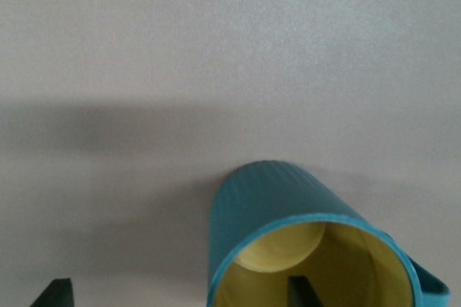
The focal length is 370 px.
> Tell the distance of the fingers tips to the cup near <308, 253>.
That's about 10.0 cm.
